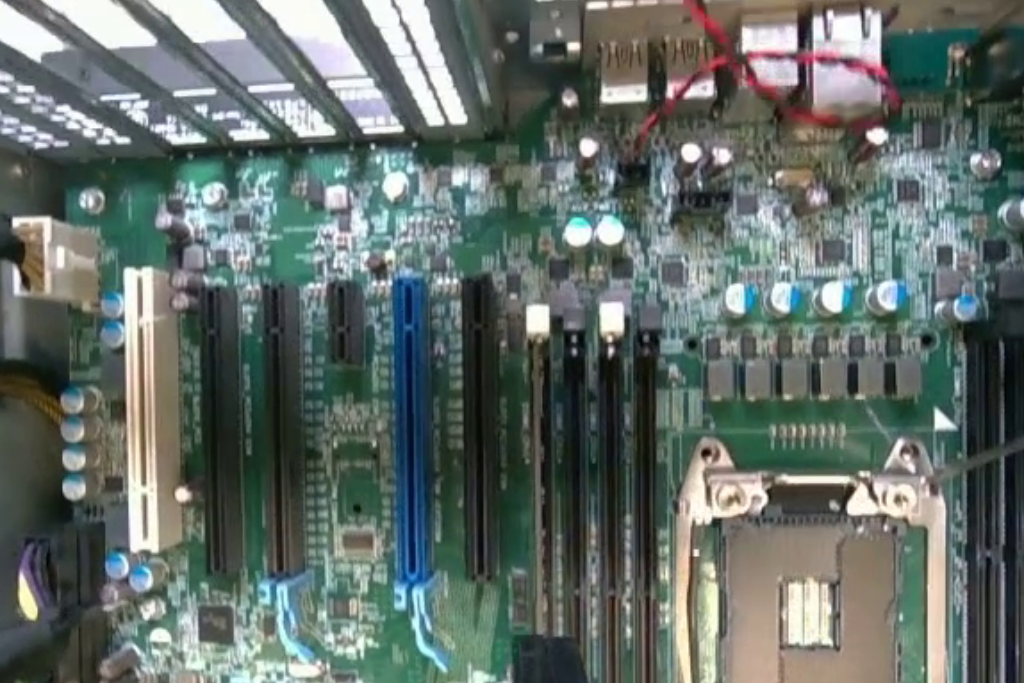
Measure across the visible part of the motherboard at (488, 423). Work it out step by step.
Physical span ≈ 27.2 cm
Endpoints: (64, 431), (965, 415)
Span in the image = √((965 - 64)² + (431 - 415)²) = 901 px
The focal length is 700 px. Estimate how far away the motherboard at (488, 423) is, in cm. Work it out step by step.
Distance from the camera = focal length · physical span / span in the image = 700 · 27.2 / 901 = 21.1 cm
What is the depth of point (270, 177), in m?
0.22
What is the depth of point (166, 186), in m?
0.23
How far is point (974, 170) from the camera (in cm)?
19.9
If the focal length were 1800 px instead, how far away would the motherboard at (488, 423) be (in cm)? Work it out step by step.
Distance from the camera = focal length · physical span / span in the image = 1800 · 27.2 / 901 = 54.3 cm
